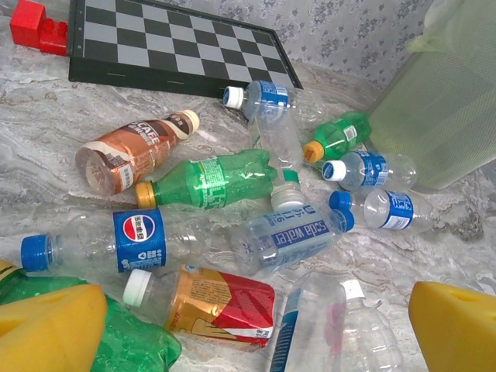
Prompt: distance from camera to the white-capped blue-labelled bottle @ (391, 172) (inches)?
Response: Maybe 18.2 inches.

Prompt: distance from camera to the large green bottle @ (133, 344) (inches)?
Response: Maybe 8.6 inches.

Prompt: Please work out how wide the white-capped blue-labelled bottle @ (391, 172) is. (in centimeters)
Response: It measures about 5.2 centimeters.

